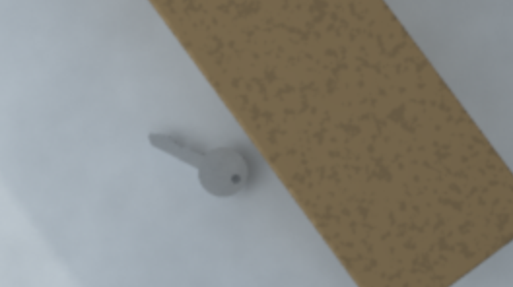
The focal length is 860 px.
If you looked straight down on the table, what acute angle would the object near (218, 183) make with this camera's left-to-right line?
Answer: Around 36 deg
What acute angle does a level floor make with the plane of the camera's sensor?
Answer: Around 1 deg
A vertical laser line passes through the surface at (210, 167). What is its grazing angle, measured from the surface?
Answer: Around 89 deg
